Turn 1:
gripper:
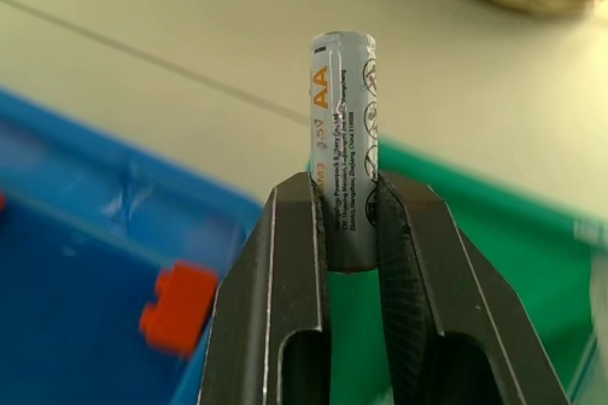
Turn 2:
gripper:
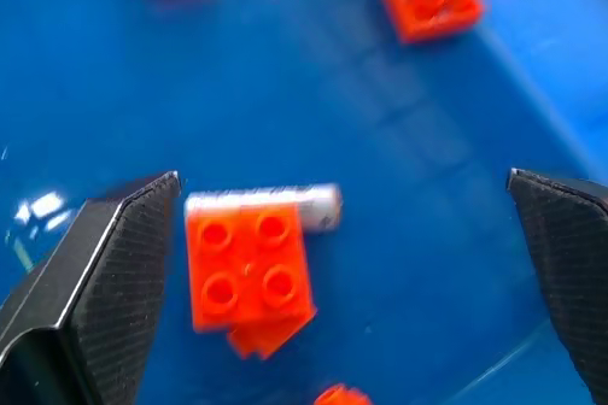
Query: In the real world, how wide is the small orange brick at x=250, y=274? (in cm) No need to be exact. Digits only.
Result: 3
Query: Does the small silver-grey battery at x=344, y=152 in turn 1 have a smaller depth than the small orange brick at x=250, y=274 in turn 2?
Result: yes
